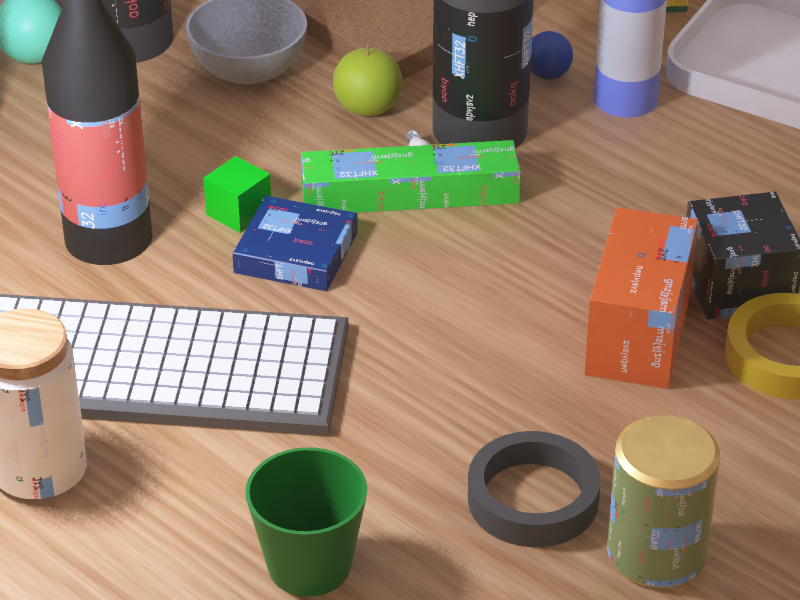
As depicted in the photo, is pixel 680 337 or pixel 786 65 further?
pixel 786 65

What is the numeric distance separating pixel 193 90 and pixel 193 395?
1.451 feet

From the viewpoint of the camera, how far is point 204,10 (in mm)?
2132

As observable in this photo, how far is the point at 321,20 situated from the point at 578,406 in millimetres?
562

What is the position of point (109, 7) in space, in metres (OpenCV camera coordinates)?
(-0.273, -0.275, 2.102)

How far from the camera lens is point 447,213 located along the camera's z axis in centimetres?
196.6

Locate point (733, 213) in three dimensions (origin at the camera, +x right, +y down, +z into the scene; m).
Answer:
(0.277, -0.072, 1.859)

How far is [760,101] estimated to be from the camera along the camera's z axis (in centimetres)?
206.5

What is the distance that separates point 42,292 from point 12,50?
1.071 feet

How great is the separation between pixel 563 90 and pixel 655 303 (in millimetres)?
414

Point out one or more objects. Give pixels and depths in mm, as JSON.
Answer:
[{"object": "ball", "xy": [27, 28], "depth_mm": 2095}]

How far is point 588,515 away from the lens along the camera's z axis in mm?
1667

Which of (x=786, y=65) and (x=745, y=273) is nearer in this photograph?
(x=745, y=273)

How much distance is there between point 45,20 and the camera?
2.100m

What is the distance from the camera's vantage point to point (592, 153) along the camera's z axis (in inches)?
80.01

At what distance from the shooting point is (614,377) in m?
1.798

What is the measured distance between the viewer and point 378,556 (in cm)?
165.4

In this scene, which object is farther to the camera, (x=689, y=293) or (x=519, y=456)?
(x=689, y=293)
